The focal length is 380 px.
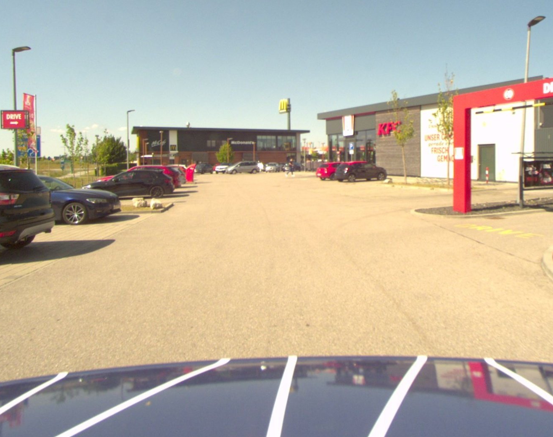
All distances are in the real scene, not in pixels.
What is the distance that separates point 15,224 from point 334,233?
6.23 m

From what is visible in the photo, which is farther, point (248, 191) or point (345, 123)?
point (345, 123)

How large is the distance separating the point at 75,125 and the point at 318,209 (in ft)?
78.3

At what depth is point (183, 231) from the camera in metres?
10.2

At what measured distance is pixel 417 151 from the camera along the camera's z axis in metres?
28.0

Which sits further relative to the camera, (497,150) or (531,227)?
(497,150)

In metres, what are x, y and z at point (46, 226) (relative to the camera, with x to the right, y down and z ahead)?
(-4.35, 0.11, 7.54)

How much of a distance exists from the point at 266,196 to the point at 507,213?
10.8 m

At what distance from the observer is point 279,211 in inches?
529

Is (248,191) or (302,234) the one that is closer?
(302,234)

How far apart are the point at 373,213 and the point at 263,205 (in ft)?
16.0

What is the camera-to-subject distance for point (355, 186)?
23798 millimetres

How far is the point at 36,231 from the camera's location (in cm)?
721

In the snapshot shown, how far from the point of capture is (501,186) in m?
20.3

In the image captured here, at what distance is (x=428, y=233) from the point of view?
868cm

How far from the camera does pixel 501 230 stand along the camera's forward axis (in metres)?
8.77

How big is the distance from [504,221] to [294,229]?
5624 millimetres

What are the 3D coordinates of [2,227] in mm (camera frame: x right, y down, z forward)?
(-4424, 105, 6480)

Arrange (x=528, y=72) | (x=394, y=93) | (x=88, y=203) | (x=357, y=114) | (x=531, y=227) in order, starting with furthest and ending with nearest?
(x=357, y=114)
(x=394, y=93)
(x=528, y=72)
(x=88, y=203)
(x=531, y=227)

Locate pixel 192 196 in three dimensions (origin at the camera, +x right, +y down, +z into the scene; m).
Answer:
(-4.37, -1.24, 20.37)

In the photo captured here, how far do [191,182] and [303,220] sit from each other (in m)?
21.4

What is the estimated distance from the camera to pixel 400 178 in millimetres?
29307

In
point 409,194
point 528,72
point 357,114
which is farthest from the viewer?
point 357,114
